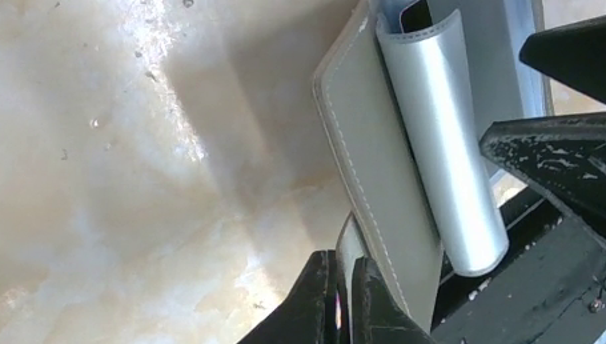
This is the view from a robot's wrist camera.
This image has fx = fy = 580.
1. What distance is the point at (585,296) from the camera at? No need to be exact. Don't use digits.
thirty-four centimetres
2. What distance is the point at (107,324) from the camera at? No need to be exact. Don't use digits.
seventeen centimetres
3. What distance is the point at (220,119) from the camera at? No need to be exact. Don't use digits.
eighteen centimetres
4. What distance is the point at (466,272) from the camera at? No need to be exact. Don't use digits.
twenty-one centimetres
